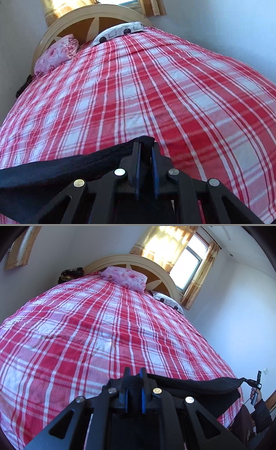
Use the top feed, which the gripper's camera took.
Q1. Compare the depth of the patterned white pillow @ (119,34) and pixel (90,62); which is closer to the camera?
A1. pixel (90,62)

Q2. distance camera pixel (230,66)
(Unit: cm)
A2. ~37.3 centimetres

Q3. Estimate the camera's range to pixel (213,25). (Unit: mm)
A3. ~1002 millimetres

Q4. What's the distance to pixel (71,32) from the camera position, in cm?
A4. ~136.4 centimetres

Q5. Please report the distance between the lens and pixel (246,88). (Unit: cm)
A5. ~26.7 centimetres

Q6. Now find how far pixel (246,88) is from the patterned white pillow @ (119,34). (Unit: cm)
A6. ~130.5 centimetres

